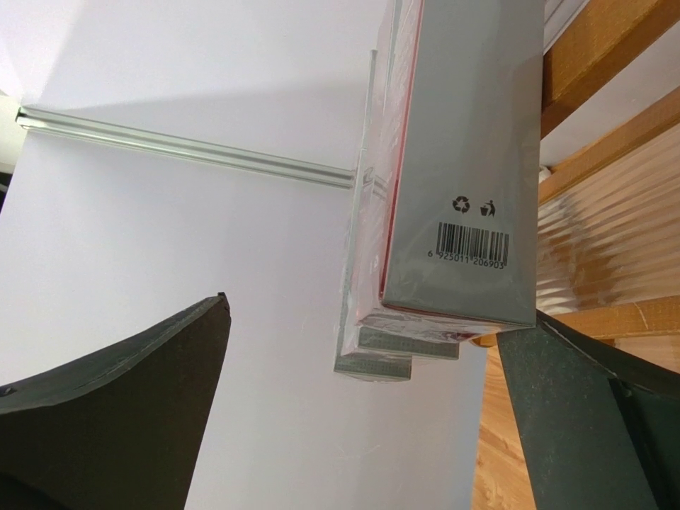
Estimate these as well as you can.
<question>Can you tell me which is farther away, point (350, 61) or point (160, 330)?</question>
<answer>point (350, 61)</answer>
<question>Can you tell me which is farther away, point (249, 67) or point (183, 484)?</question>
<answer>point (249, 67)</answer>
<question>Can you tell me which is farther away, point (66, 154) or point (3, 173)?</question>
<answer>point (3, 173)</answer>
<question>How far is it from point (249, 67) over to point (382, 425)? Roughly is fine.</question>
<answer>66 cm</answer>
<question>Say how far point (160, 330) is from point (183, 484). Roughly is fine.</question>
<answer>4 cm</answer>
<question>point (382, 425) further than 100 cm from cam</question>
<answer>no</answer>
<question>Please determine how far apart point (66, 154) and point (3, 173) are. Roughly is fine.</question>
<answer>123 cm</answer>
